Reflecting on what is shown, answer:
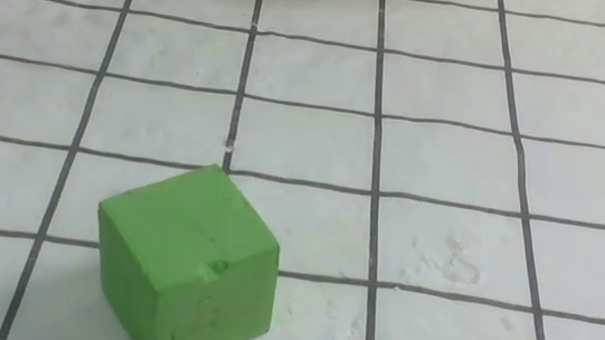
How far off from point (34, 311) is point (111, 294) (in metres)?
0.02

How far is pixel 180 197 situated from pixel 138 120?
83mm

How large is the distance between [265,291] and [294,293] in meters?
0.03

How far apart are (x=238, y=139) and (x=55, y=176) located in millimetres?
61

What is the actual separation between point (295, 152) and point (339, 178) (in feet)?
0.06

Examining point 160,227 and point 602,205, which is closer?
point 160,227

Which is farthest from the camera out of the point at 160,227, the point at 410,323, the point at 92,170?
the point at 92,170

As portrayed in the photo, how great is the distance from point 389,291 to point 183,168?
0.08m

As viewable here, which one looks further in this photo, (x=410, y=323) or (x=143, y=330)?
(x=410, y=323)

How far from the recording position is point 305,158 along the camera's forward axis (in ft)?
1.07

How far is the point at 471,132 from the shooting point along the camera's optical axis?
0.35 m

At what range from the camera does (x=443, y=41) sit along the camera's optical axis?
0.39 m

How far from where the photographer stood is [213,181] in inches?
10.26

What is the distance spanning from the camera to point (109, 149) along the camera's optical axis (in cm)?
31.9

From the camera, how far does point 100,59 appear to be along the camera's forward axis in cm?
35.3

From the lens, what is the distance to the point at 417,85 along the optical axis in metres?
0.36

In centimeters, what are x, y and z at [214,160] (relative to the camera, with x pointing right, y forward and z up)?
(-2.8, 32.2, 0.3)

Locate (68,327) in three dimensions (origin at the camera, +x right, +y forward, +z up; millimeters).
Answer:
(-62, 265, -42)

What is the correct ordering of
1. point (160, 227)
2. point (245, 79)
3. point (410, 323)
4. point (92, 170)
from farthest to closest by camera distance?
point (245, 79) → point (92, 170) → point (410, 323) → point (160, 227)

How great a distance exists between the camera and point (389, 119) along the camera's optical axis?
1.141 feet

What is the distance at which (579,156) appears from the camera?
0.34 m

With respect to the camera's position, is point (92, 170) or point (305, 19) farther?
point (305, 19)

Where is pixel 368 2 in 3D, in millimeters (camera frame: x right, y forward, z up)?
(26, 400, 65)
